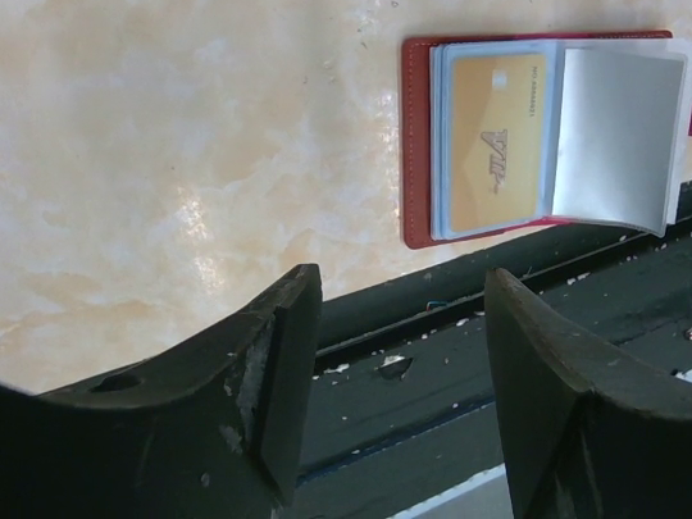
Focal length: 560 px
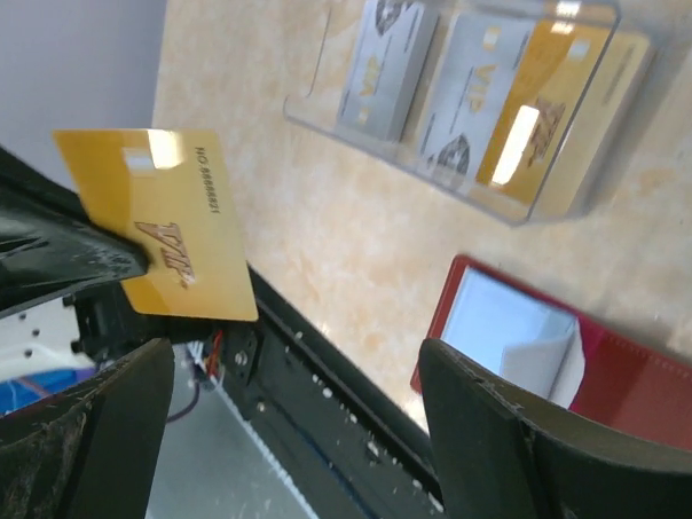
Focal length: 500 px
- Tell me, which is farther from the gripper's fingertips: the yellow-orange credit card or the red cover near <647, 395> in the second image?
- The red cover.
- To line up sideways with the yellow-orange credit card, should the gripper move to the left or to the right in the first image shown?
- Right.
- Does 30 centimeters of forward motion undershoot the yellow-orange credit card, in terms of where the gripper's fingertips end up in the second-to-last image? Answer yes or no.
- No.
